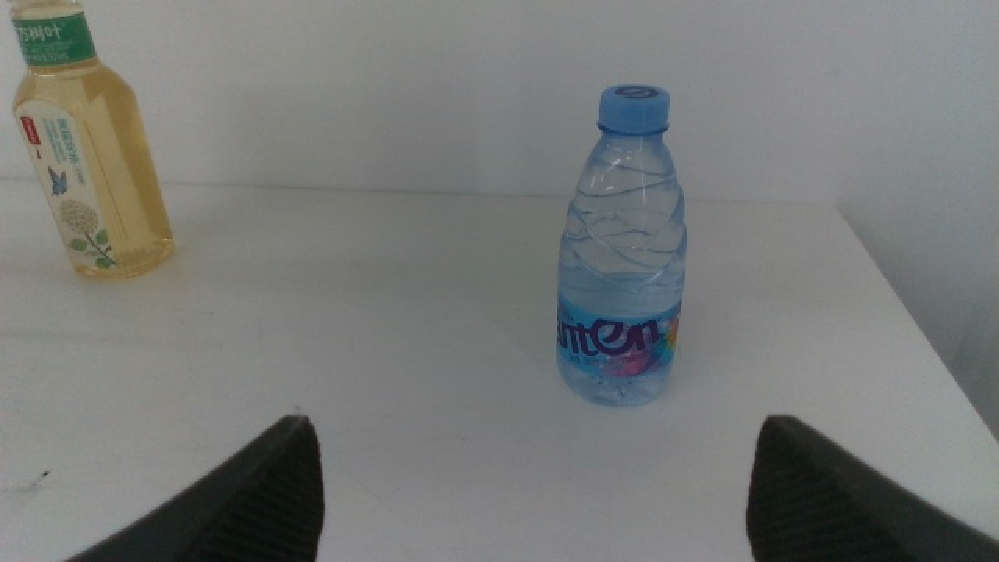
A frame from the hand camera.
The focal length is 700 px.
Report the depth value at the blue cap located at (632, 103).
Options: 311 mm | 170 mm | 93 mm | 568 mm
311 mm
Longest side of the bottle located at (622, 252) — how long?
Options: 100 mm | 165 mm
165 mm
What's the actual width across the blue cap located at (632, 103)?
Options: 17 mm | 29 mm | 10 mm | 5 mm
29 mm
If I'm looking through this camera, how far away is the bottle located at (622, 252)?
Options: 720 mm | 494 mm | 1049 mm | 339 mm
339 mm
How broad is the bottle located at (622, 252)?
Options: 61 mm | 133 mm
61 mm
